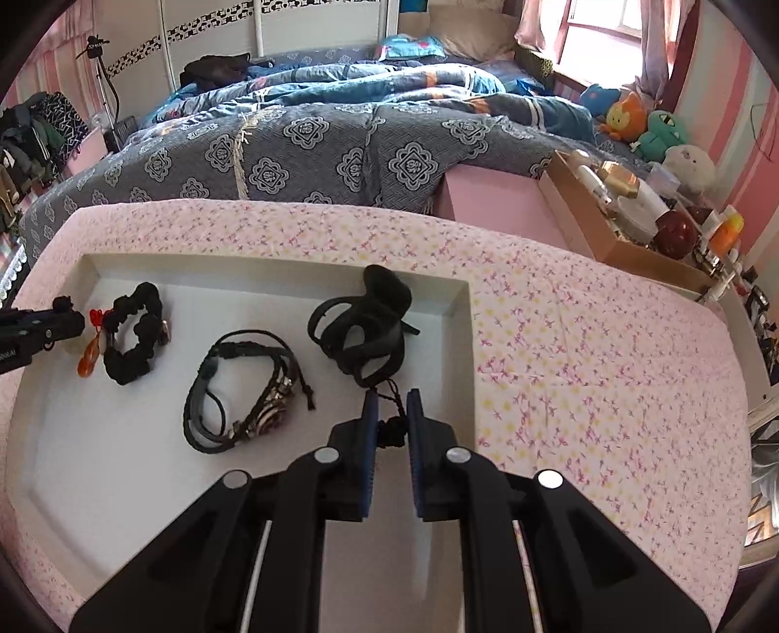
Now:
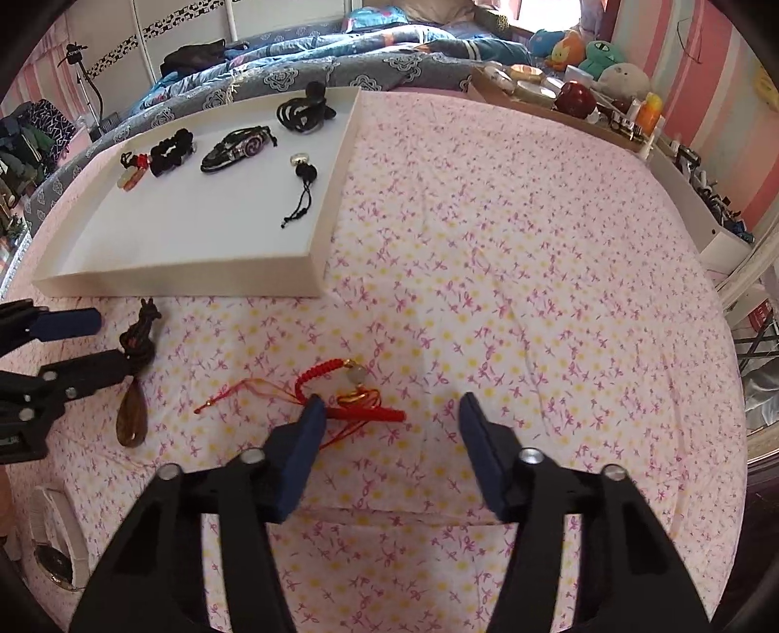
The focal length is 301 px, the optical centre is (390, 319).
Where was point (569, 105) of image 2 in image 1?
[669, 244]
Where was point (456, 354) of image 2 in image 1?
out of view
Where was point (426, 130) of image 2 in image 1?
[556, 381]
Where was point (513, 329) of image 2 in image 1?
out of view
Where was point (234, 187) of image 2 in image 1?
hidden
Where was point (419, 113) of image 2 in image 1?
[542, 320]
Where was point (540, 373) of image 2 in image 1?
out of view
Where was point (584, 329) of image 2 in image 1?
out of view
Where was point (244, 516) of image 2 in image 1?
on the gripper
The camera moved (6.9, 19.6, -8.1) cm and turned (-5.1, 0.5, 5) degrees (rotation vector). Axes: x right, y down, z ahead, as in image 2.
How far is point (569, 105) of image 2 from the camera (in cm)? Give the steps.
Same point in image 1: (669, 244)
Lens distortion: too large to triangulate
Depth by eye ≈ 33.7 cm
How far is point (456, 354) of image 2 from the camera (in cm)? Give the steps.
Same point in image 1: out of view, so can't triangulate
Depth by eye ≈ 14.4 cm
